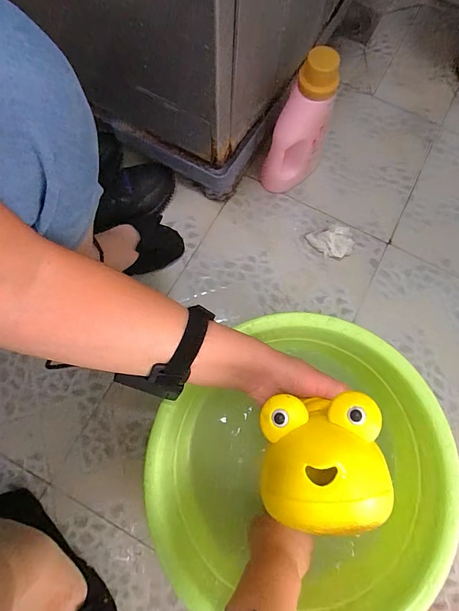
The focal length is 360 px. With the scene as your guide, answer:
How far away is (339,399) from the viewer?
311 millimetres

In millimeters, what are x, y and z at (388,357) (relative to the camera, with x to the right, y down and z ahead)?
(199, 62, 444)

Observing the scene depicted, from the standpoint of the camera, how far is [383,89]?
28.48 inches

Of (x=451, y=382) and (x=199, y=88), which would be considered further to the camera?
(x=451, y=382)

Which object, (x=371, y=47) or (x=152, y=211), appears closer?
(x=152, y=211)

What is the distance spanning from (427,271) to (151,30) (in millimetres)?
560

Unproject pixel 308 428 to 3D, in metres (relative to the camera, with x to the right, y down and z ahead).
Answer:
(0.068, 0.101, 0.308)

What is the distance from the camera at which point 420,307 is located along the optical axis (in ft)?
2.034

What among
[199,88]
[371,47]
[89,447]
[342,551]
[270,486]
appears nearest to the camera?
[270,486]

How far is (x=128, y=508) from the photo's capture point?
560 millimetres

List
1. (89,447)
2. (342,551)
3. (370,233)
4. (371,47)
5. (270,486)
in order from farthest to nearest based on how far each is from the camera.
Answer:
(371,47), (370,233), (89,447), (342,551), (270,486)

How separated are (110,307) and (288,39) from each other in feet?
1.908

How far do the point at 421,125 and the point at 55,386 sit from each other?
0.841m

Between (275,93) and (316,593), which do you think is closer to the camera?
(316,593)

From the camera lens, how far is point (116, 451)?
0.577m

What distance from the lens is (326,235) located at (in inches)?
24.66

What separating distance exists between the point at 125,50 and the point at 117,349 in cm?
37.9

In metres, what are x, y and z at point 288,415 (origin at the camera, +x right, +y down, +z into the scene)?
(0.053, 0.093, 0.321)

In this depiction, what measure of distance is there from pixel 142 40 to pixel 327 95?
0.264 m

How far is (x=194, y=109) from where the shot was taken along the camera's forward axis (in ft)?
1.596

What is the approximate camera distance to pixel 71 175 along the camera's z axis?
0.862 ft

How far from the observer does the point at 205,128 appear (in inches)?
20.28

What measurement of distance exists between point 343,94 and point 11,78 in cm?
71.8
